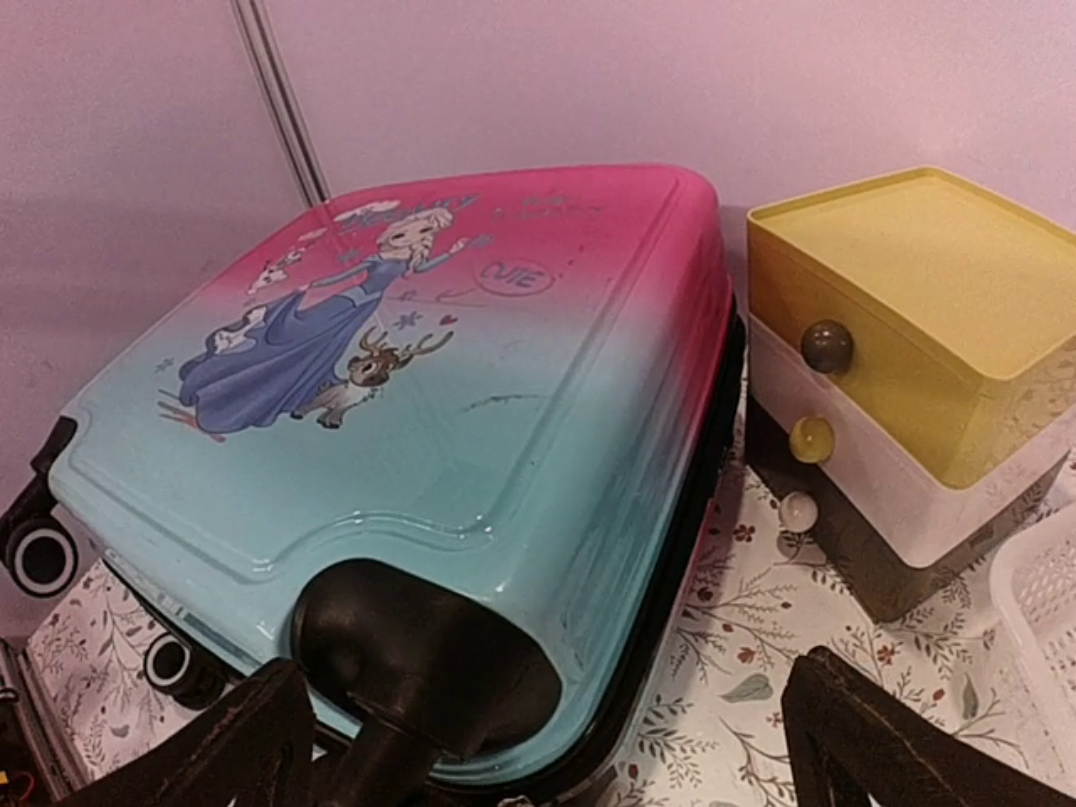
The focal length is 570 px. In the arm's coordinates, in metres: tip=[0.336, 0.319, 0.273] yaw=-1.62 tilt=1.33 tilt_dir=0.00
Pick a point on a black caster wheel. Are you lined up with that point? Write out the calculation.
Black caster wheel: pixel (51, 559)
Going straight down, the gripper lands at: (582, 746)
Error right in the picture ≈ -0.340 m
Error up in the picture ≈ 0.104 m
Picture right, in the arm's axes = (cos(yaw), sin(yaw)) = (cos(-1.62), sin(-1.62)) = (-0.049, -0.999)
Picture up, in the arm's axes = (-sin(yaw), cos(yaw)) = (0.999, -0.049)
Move = error right * picture right + error up * picture up = -0.340 * (-0.049, -0.999) + 0.104 * (0.999, -0.049) = (0.121, 0.335) m
New position = tip + move = (0.336, 0.319) + (0.121, 0.335) = (0.457, 0.654) m
Length of the move = sqrt(0.121^2 + 0.335^2) = 0.356 m
Lined up (within 0.02 m)? 0.356 >= 0.02, so no
